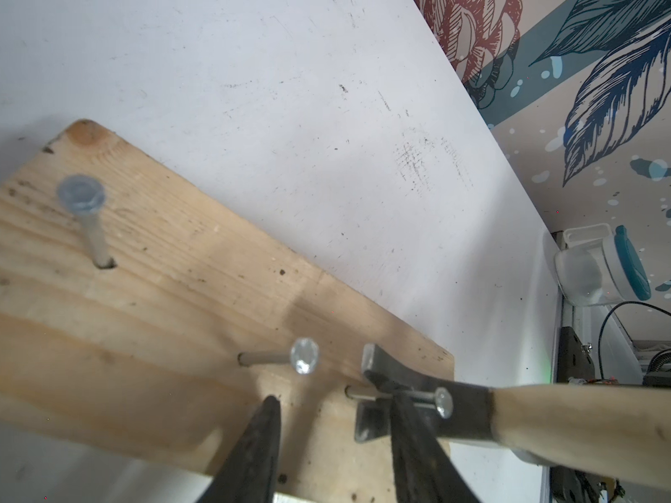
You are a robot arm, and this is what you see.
Find the real distance, not the image one, between the spot at (131, 157) and the white tub at (601, 264). Use metres. A rough figure will do. Just the number. 0.52
Distance of the spot at (479, 230) relative to the pale wooden block at (129, 330) (metres)? A rough figure will do. Just the number. 0.33
From the camera's point of view, which is nearer: the pale wooden block at (129, 330) or the spot at (476, 122)? pale wooden block at (129, 330)
Please determine how far apart the spot at (373, 237) and the spot at (270, 186) are. Use metres. A rough figure will do. Just the number. 0.09
